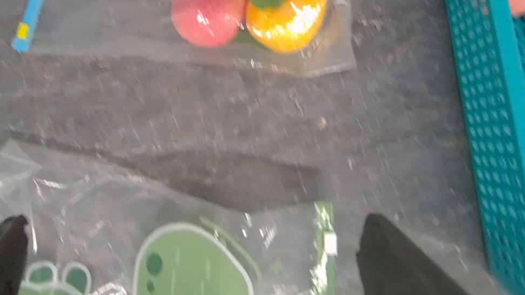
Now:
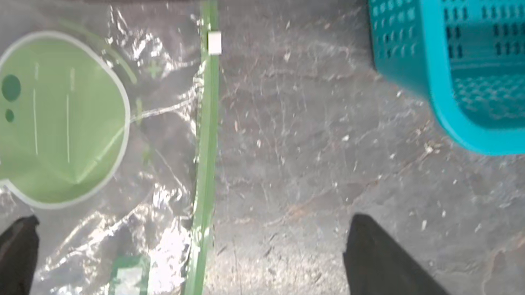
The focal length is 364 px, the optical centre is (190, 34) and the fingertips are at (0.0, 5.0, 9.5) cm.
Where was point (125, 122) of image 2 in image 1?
out of view
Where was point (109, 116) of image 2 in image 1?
out of view
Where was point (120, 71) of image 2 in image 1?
[248, 266]
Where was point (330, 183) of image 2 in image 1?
out of view
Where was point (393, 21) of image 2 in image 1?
[506, 223]
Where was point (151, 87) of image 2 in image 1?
[272, 279]
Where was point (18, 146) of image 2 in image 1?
out of view
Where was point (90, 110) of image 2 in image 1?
out of view
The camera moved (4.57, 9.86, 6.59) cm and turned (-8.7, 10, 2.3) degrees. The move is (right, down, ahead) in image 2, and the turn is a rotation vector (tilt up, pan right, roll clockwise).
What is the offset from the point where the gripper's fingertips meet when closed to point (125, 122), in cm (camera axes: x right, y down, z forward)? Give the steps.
Same point in image 1: out of view, so can't triangulate
Estimated depth ≈ 25.6 cm
Right of the camera ≈ -4.6 cm
Down from the camera ≈ 5.8 cm
Offset = (right, down, depth) - fingertips = (-4.6, 5.8, 25.6) - (0.0, 5.0, 9.5) = (-4.6, 0.8, 16.1) cm
Would closing now pinch that exact spot? no
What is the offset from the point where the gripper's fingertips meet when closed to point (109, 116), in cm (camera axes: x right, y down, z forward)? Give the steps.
Same point in image 1: out of view, so can't triangulate
Estimated depth ≈ 25.5 cm
Right of the camera ≈ -5.7 cm
Down from the camera ≈ 5.4 cm
Offset = (right, down, depth) - fingertips = (-5.7, 5.4, 25.5) - (0.0, 5.0, 9.5) = (-5.7, 0.4, 16.0) cm
Would closing now pinch that exact spot? no
